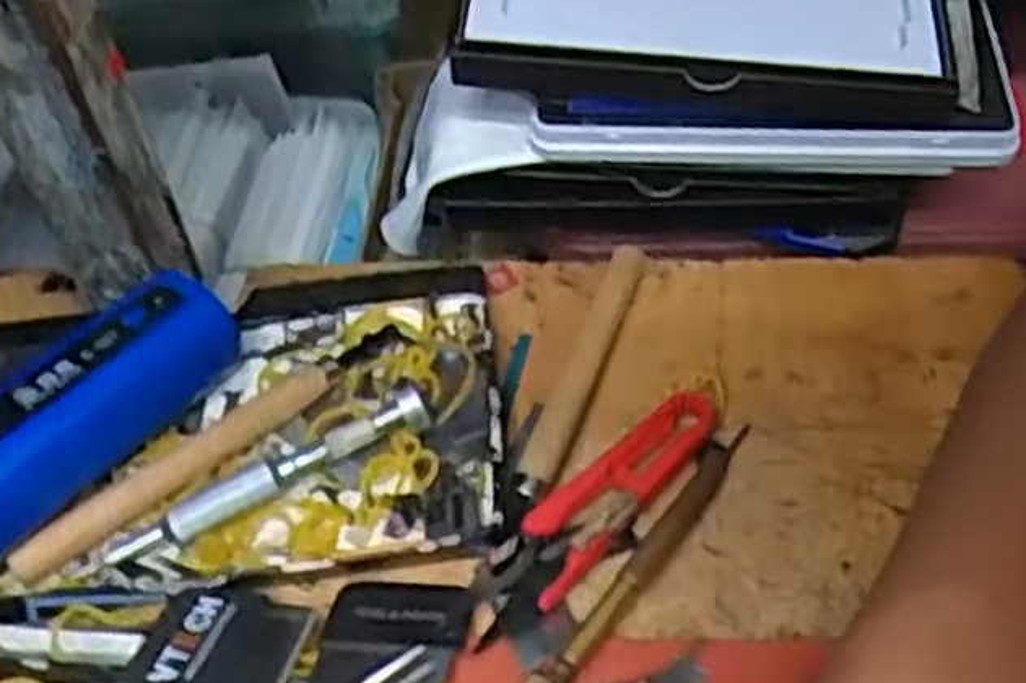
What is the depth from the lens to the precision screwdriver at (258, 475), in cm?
36.7
